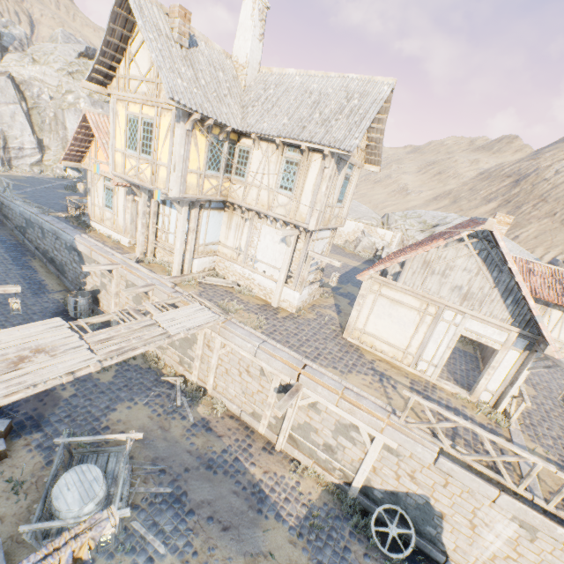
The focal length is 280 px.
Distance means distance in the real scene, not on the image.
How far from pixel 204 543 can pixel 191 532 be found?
417 mm

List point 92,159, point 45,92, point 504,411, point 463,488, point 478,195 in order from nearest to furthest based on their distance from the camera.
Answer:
point 463,488 < point 504,411 < point 92,159 < point 45,92 < point 478,195

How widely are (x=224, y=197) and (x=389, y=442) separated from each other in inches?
446

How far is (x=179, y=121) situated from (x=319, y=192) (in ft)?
18.4

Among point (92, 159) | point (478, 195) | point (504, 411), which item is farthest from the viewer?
point (478, 195)

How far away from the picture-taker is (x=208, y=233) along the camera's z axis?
13.9 meters

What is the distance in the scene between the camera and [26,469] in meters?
7.81

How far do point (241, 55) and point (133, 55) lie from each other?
4.70 metres

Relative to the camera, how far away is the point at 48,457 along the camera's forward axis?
26.9ft

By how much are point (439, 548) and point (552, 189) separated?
216 feet

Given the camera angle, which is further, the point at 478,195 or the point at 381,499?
the point at 478,195

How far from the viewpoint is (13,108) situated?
36.0 metres

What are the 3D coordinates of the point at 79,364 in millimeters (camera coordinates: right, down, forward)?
(-5065, 2064, 7062)

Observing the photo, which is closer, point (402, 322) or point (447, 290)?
point (447, 290)

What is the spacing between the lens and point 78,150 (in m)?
15.3

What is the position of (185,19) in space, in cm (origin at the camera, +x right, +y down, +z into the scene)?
(-336, -912, 980)

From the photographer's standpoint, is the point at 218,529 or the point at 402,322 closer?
the point at 218,529

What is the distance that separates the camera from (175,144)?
33.1 ft

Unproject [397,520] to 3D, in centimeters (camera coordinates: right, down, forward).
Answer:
(354, 729, 862)

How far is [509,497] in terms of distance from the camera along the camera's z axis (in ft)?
22.6

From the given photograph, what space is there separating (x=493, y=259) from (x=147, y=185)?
1261 cm

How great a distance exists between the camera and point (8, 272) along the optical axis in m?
15.4

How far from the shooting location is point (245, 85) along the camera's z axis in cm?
1290
